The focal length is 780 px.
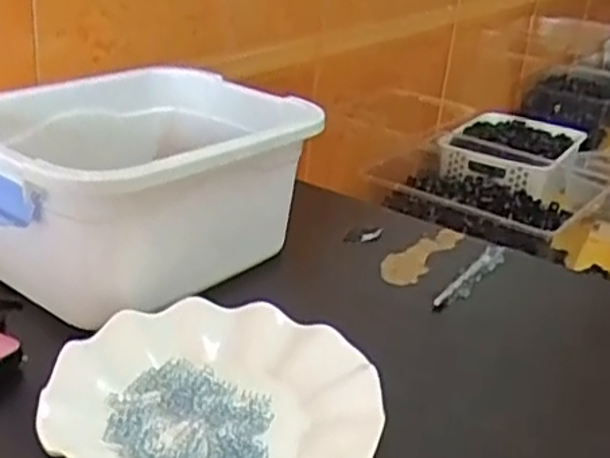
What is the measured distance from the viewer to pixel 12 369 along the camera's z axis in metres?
0.47

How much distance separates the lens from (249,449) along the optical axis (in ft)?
1.36

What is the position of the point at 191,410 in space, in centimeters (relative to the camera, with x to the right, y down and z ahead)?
(-6.4, 10.3, 43.9)

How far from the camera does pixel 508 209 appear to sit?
45.63 inches

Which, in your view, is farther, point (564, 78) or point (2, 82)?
point (564, 78)

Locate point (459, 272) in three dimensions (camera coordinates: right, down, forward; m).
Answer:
(0.125, 0.035, 0.631)

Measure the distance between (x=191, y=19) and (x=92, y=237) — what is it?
0.63 metres

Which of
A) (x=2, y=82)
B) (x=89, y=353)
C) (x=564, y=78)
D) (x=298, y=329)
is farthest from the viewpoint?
(x=564, y=78)

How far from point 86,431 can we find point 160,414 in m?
0.05

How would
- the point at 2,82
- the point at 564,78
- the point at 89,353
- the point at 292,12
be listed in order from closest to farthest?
the point at 89,353 < the point at 2,82 < the point at 292,12 < the point at 564,78

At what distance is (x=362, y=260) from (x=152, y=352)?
0.728 feet

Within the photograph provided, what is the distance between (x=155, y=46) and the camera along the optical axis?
3.578 feet

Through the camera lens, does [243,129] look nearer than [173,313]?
No

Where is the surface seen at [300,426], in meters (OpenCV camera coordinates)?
(-0.002, 0.112, 0.440)

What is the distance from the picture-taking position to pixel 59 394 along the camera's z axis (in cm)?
41.5

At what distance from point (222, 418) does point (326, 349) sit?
0.08 m

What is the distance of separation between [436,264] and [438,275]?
17mm

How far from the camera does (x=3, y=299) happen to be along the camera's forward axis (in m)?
0.53

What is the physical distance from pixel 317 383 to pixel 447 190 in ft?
2.32

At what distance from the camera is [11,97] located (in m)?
0.56

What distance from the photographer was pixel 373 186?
106.4 centimetres

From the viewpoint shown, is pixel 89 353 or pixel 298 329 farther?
pixel 298 329

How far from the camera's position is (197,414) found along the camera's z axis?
438mm
